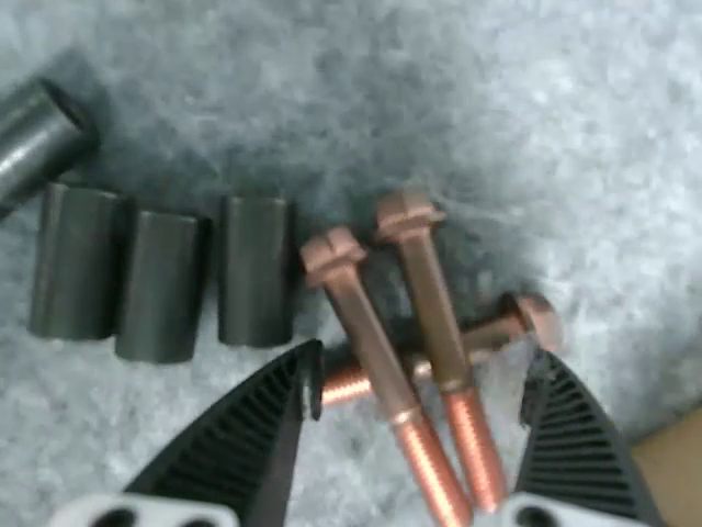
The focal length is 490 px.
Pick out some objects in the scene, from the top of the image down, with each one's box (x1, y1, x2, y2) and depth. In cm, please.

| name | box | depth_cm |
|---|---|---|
| black metal cylinder | [0, 80, 98, 218] | 10.4 |
| black metal cylinder | [29, 182, 123, 340] | 10.7 |
| copper bolt | [377, 192, 507, 512] | 11.7 |
| black metal cylinder | [218, 197, 293, 347] | 11.2 |
| black metal cylinder | [115, 210, 210, 363] | 11.0 |
| copper bolt | [301, 227, 472, 527] | 11.3 |
| copper bolt | [322, 293, 562, 406] | 12.4 |
| brown cardboard object | [632, 408, 702, 527] | 13.1 |

